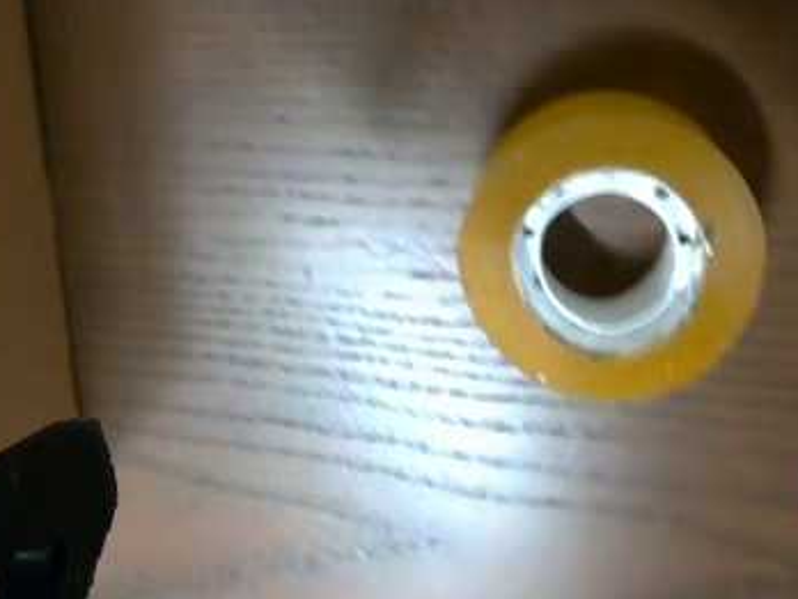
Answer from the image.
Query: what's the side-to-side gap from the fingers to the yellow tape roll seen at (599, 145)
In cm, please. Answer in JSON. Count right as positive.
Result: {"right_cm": 2.7}
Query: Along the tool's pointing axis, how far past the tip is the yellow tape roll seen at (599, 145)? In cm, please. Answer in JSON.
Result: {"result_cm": 4.8}
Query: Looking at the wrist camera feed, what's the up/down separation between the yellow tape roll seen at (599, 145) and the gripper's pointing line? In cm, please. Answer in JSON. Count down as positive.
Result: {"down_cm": -2.7}
